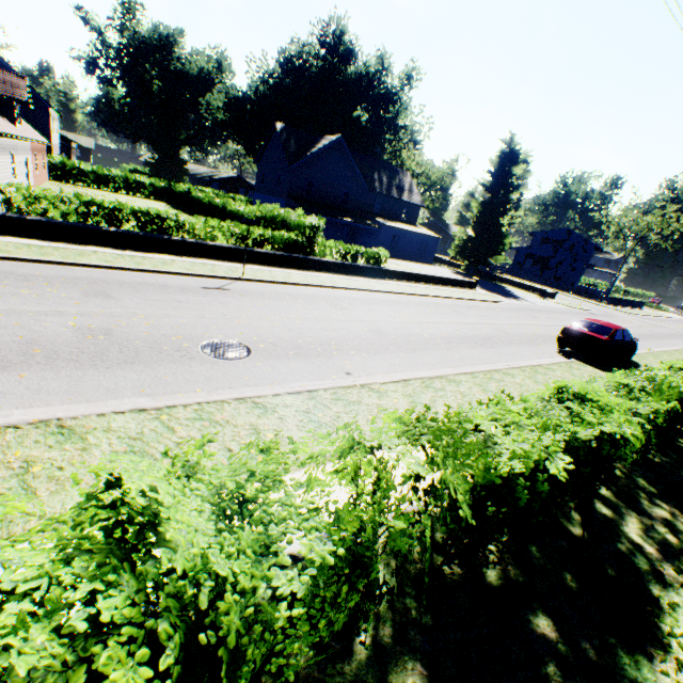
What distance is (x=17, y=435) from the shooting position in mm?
4238

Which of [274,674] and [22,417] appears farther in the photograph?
[22,417]

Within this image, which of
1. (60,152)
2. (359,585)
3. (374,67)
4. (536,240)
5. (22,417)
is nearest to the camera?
(359,585)

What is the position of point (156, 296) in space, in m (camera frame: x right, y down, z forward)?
(-5.57, -1.37, 10.28)

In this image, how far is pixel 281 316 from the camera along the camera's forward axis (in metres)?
11.1

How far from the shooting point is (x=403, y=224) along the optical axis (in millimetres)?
44125

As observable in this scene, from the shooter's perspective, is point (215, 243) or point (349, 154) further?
point (349, 154)

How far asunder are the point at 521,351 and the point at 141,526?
48.2ft

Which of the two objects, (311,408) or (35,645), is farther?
(311,408)

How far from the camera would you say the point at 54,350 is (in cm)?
636

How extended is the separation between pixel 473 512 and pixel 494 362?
949cm

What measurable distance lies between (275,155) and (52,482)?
42711 mm

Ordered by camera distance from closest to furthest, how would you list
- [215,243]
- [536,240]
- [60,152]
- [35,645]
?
[35,645] < [215,243] < [60,152] < [536,240]

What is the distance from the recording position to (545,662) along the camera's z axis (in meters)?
3.29

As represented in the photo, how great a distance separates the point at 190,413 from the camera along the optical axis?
5387mm

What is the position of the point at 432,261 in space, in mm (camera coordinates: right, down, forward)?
(13226, -11524, 49500)

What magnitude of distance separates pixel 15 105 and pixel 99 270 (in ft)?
67.5

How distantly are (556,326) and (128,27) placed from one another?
7792cm

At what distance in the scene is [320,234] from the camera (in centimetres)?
2119

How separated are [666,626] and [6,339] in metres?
10.7

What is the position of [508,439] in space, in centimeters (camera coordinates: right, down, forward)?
(175, 102, 358)

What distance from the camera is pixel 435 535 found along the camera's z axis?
4.40 meters

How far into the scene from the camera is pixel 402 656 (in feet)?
10.1
